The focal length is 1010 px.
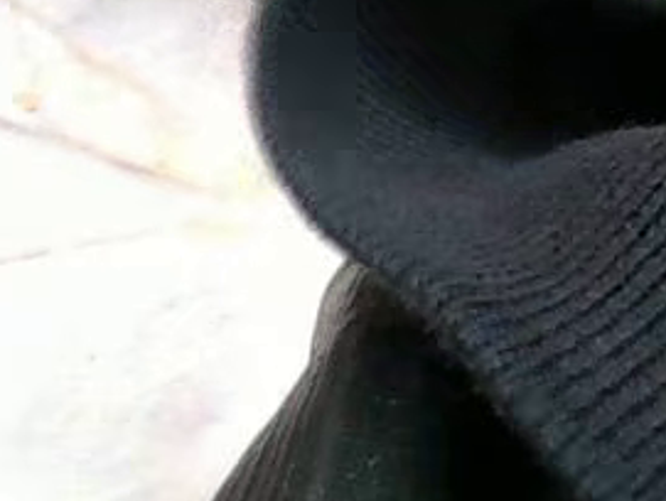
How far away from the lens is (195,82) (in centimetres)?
103.7

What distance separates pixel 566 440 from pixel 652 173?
0.062 feet

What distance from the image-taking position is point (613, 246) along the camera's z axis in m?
0.060

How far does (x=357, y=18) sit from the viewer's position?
3.14 inches

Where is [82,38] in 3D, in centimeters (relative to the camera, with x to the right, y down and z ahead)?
(-24.6, -21.4, 105.5)

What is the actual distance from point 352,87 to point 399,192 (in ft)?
0.035

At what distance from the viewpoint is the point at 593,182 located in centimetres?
6.5

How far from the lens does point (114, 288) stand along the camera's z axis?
91.6 centimetres

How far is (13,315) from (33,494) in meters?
0.158

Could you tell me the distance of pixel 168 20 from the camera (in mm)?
1076

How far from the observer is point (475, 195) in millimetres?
73

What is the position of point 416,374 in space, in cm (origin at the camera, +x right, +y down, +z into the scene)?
(0.6, 0.8, 6.7)

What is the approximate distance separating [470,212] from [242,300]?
0.850m

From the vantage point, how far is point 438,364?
6.8 cm

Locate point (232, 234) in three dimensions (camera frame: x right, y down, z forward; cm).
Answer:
(-8.9, -1.5, 95.0)

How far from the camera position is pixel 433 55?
0.084m

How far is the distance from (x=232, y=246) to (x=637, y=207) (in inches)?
34.97
